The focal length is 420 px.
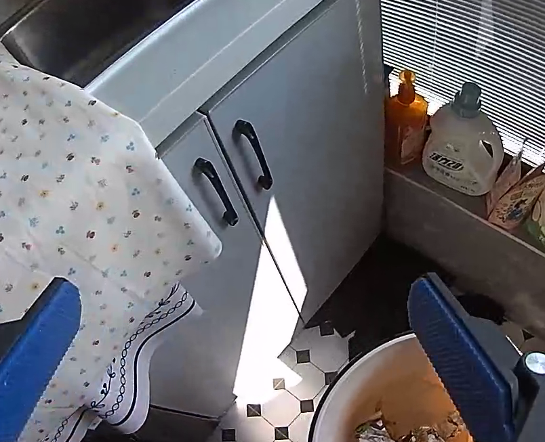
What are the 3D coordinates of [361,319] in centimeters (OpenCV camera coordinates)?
(24.5, 27.4, 111.1)

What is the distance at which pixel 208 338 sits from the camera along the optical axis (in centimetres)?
65.8

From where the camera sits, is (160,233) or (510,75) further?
(510,75)

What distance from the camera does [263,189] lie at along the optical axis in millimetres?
540

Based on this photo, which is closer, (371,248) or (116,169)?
(116,169)

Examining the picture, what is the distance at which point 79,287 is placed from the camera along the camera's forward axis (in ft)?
1.087

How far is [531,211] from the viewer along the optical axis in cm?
71.2

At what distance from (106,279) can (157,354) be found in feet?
0.832

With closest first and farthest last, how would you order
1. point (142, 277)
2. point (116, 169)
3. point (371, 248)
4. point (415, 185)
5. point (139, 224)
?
point (116, 169), point (139, 224), point (142, 277), point (415, 185), point (371, 248)

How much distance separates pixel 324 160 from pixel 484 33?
0.362m

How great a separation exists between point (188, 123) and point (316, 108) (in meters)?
0.215

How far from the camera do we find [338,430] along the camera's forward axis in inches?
17.04

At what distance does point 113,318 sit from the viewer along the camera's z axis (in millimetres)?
378

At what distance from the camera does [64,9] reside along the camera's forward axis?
0.558 metres

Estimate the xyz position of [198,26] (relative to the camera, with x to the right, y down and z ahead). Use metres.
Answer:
(-0.071, -0.188, 0.369)

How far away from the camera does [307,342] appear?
3.656ft

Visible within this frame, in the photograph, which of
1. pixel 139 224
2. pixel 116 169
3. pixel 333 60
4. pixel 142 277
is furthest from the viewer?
pixel 333 60

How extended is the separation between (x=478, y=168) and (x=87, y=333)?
723 mm

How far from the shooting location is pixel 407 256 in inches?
45.25

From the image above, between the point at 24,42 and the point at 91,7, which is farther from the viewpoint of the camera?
the point at 91,7

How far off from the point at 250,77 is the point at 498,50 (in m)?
0.481

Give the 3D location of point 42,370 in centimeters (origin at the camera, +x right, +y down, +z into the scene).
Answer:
(-5.5, 3.9, 8.7)

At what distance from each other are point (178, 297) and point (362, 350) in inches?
28.82
